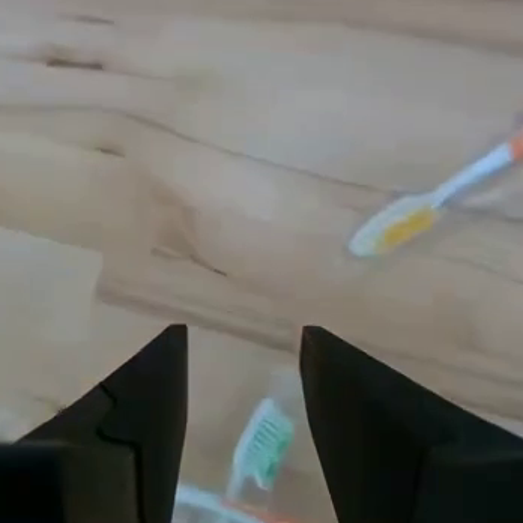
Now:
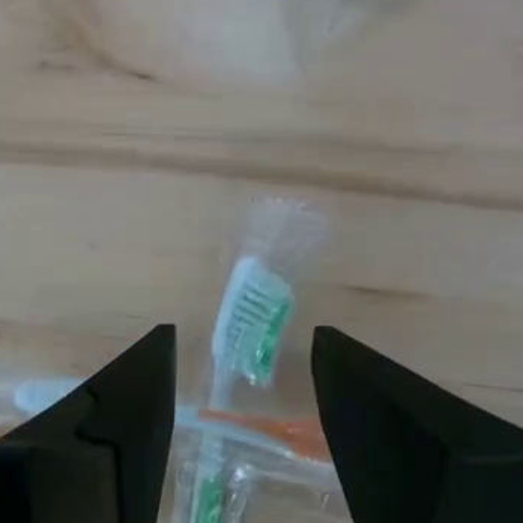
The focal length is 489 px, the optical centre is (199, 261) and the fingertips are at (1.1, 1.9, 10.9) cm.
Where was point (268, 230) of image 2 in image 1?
[284, 383]
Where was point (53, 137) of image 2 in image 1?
[150, 296]
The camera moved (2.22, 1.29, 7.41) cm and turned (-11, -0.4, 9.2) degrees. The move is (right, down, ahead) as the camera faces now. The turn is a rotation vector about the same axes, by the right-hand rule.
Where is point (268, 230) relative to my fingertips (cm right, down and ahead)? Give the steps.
Match in image 1: (284, 383)
Lens distortion: small
Corrected for the turn = (284, 383) rotated by (11, 0.4, -9.2) degrees = (296, 272)
Shift in y = 272 - 230 = 42 px
Pixels from centre = 272 - 261 = 11 px
Depth = (focal length * move down - pixels from centre * move ahead) / shift = (489 * 1.29 - 11 * 7.41) / 42 = (630.81 - 81.51) / 42 = 549.3 / 42 = 13.1 cm
Right of the camera = (x - centre x) * depth / focal length = (268 - 199) * 13.1 / 489 = 1.8 cm
Down from the camera = (y - centre y) * depth / focal length = (230 - 261) * 13.1 / 489 = -0.8 cm
From the fingertips = (right, down, depth) - fingertips = (1.8, -0.8, 13.1) - (1.1, 1.9, 10.9) = (0.7, -2.7, 2.2) cm
Is that point where the fingertips would close? no
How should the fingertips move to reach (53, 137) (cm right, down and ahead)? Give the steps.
Match in image 1: (150, 296)
Lens distortion: small
Corrected for the turn = (150, 296) rotated by (11, 0.4, -9.2) degrees = (152, 209)
Shift in x = 152 - 53 = 99 px
Pixels from centre = 152 - 199 = -47 px
Depth = (focal length * move right - pixels from centre * move ahead) / shift = (489 * 2.22 - (-47) * 7.41) / 99 = (1085.58 - (-348.27)) / 99 = 1433.85 / 99 = 14.5 cm
Right of the camera = (x - centre x) * depth / focal length = (53 - 199) * 14.5 / 489 = -4.3 cm
Down from the camera = (y - centre y) * depth / focal length = (137 - 261) * 14.5 / 489 = -3.7 cm
From the fingertips = (right, down, depth) - fingertips = (-4.3, -3.7, 14.5) - (1.1, 1.9, 10.9) = (-5.4, -5.6, 3.6) cm
Is that point where the fingertips would close? no
